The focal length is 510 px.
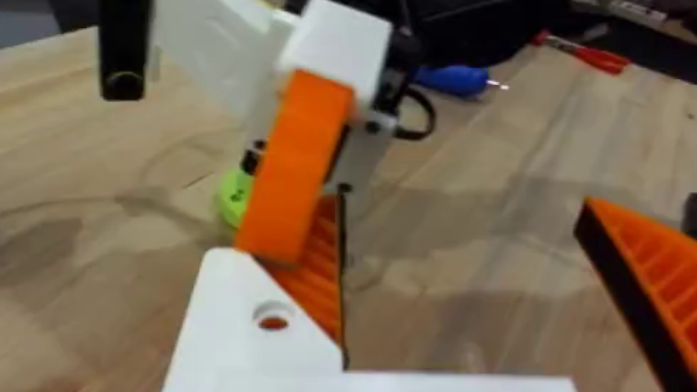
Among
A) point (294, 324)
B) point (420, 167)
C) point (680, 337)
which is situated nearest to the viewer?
point (294, 324)

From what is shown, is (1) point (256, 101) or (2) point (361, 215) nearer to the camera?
(1) point (256, 101)

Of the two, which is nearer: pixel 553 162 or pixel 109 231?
pixel 109 231

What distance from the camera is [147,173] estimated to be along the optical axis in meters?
0.439

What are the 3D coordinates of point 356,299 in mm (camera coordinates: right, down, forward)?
(6, 74, 372)

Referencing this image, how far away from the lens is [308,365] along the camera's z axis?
0.090 meters

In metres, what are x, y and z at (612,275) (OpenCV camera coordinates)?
(0.077, 0.023, 0.151)

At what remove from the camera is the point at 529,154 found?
1.902ft

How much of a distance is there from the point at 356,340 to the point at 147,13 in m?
0.234

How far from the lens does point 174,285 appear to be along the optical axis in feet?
1.150

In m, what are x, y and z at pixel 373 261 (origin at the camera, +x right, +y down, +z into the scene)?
(0.020, 0.051, 0.404)

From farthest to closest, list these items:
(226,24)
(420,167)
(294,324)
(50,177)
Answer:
1. (420,167)
2. (50,177)
3. (226,24)
4. (294,324)

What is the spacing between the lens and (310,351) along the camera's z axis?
0.093 metres

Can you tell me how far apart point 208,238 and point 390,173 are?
0.637 ft

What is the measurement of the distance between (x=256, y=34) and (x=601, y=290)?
34.7 cm

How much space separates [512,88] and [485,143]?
0.585ft

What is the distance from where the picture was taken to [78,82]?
21.03 inches

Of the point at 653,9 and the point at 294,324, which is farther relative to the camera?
the point at 653,9

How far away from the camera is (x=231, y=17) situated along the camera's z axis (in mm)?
239

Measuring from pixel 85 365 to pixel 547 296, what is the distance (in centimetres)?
32.9

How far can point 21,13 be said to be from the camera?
1.236 m

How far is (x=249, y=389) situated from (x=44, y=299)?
302mm

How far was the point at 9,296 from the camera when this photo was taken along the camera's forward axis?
0.320 m
